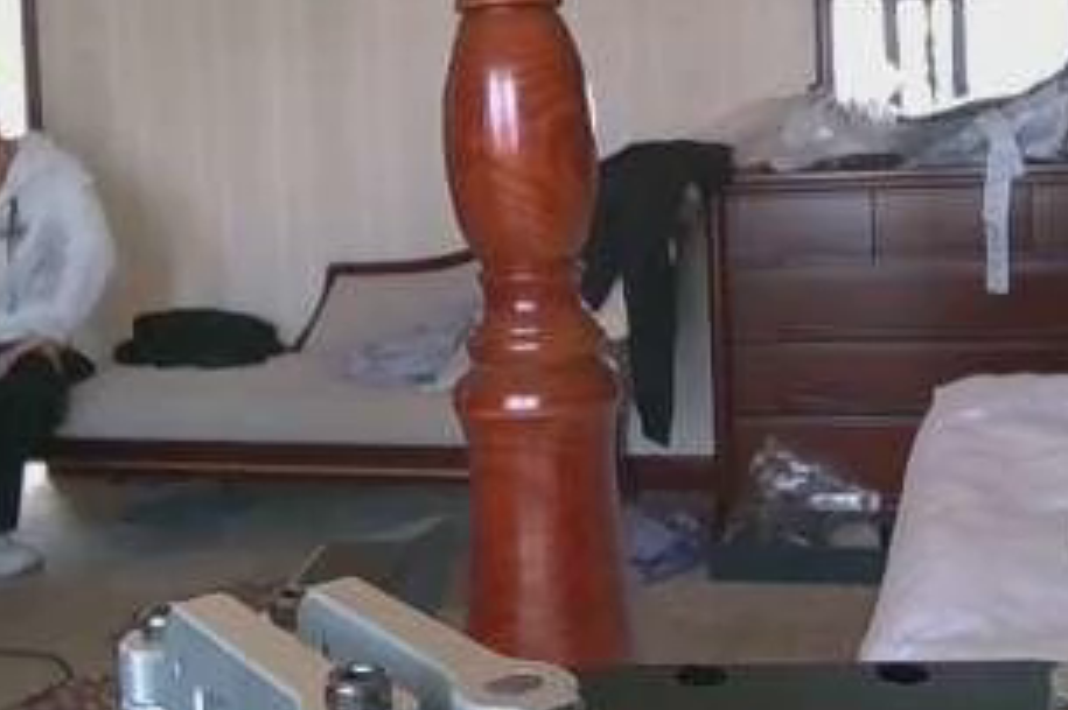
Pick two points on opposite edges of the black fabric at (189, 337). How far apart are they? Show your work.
True size ~ 41.2 cm
Edges: (131, 337), (278, 337)
Size in the image = 278 - 131 = 147 px
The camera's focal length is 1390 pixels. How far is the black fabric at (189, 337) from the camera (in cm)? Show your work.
Depth = focal length * true size / size in the image = 1390 * 41.2 / 147 = 389.6 cm
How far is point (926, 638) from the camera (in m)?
0.931
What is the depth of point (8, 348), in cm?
339.0
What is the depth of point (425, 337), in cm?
350.2
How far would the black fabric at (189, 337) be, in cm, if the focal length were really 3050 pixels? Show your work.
Depth = focal length * true size / size in the image = 3050 * 41.2 / 147 = 854.8 cm
